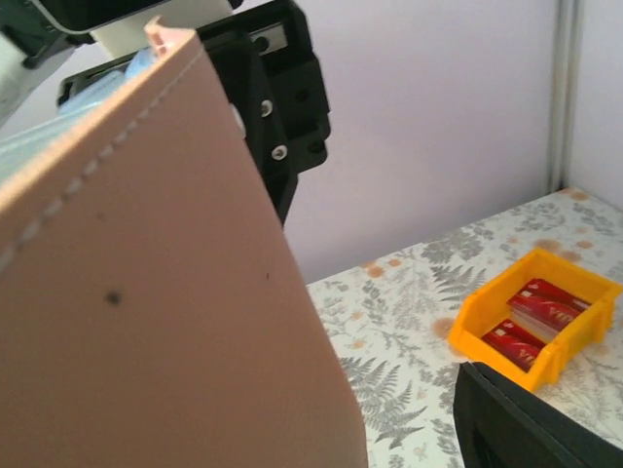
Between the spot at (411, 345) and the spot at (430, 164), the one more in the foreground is the spot at (411, 345).
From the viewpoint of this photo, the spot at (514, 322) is 58.2 cm away.
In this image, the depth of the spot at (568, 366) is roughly 51.6 cm.
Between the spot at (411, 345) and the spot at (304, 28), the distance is 52.0 cm.
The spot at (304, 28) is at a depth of 16.9 cm.
